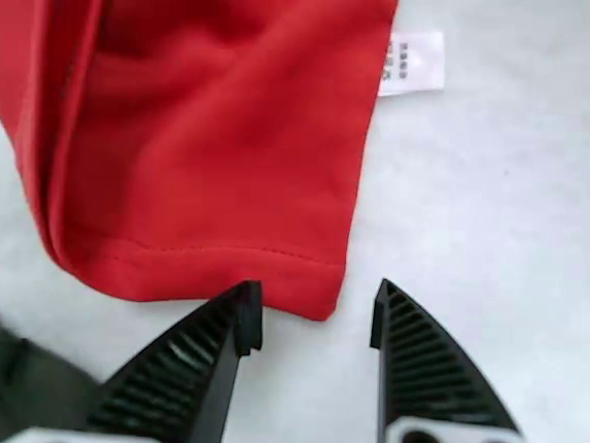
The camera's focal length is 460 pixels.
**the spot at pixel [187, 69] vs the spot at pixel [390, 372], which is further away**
the spot at pixel [187, 69]

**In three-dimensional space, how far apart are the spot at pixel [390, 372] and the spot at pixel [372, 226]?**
approximately 5.1 centimeters

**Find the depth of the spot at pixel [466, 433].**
approximately 7.6 centimeters

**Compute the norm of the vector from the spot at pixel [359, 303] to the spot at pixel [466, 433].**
approximately 6.8 centimeters

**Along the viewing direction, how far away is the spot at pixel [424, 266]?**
approximately 13.7 centimeters

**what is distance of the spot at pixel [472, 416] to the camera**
approximately 8.1 centimeters

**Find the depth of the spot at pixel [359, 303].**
approximately 14.3 centimeters

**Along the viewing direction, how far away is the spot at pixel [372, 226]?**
approximately 13.6 centimeters

